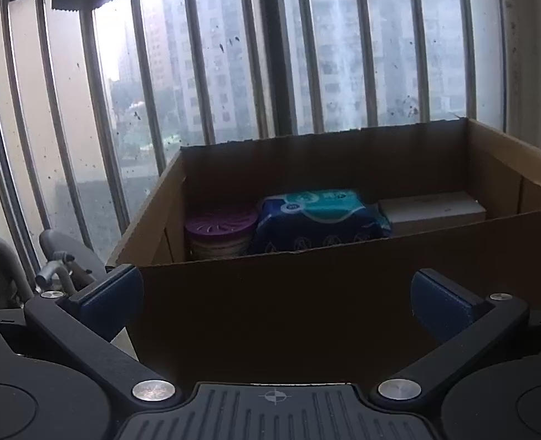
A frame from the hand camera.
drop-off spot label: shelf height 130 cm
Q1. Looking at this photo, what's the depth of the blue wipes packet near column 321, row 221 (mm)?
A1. 372

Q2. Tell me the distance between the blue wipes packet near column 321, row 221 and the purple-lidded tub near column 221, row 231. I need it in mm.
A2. 92

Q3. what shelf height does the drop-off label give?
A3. the label gives a shelf height of 130 cm.

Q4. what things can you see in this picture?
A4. there's an open cardboard box holding a purple-lidded tub, a blue packet and a whitish box, with a barred window and buildings behind it and a gripper in front.

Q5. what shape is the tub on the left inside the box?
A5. round, like a short cylinder

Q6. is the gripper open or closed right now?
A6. it's open, with its two fingers spread well apart.

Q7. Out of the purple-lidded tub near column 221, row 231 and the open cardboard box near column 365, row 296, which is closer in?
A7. open cardboard box

